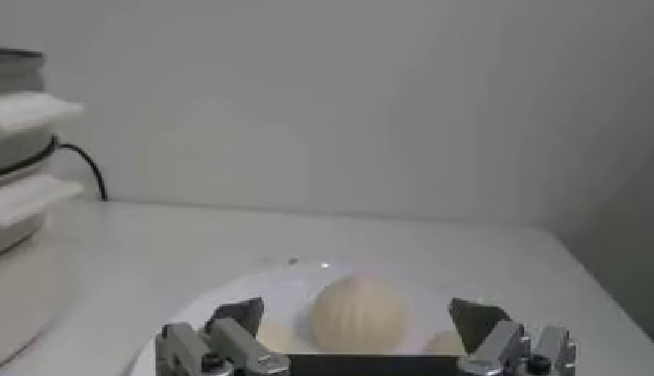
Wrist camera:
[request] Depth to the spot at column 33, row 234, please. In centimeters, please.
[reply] Roughly 38.8 cm
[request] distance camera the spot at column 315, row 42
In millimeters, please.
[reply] Roughly 597 mm
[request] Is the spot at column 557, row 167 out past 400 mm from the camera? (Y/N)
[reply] Y
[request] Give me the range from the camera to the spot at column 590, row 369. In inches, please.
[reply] Roughly 16.9 in
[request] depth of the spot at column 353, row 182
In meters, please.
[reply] Roughly 0.655 m
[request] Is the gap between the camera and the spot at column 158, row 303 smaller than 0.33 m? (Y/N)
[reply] N
